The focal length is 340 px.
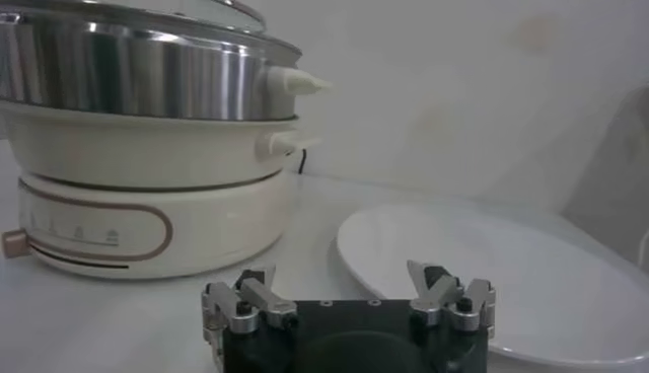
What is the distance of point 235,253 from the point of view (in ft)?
1.075

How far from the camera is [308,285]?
12.85 inches

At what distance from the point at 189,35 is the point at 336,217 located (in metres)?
0.324

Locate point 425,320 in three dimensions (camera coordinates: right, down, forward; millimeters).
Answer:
(44, 57, 148)

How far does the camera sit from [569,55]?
60.2 centimetres

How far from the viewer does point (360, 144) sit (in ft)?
2.300

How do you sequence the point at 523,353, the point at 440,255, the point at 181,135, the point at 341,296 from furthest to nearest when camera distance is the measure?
the point at 440,255 → the point at 341,296 → the point at 181,135 → the point at 523,353

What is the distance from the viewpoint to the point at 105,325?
0.247 metres

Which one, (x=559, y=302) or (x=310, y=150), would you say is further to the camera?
(x=310, y=150)

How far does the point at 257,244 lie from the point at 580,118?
0.649 m

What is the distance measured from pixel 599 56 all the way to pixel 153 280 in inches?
30.86

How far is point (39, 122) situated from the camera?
0.806 feet

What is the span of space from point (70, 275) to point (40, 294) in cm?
3.0

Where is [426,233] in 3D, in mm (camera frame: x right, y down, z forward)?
(136, 56, 458)

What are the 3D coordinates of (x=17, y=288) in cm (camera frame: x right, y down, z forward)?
(-25.9, 8.0, 27.7)

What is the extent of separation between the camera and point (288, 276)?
0.339 meters

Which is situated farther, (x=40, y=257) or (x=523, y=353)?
(x=40, y=257)

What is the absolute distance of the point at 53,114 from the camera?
0.779 feet

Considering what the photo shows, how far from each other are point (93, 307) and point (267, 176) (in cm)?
18.5

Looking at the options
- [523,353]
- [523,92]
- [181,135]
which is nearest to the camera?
[523,353]

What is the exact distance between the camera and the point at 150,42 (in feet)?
0.774

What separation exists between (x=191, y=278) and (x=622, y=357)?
1.143 ft

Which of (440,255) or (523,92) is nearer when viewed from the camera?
(440,255)
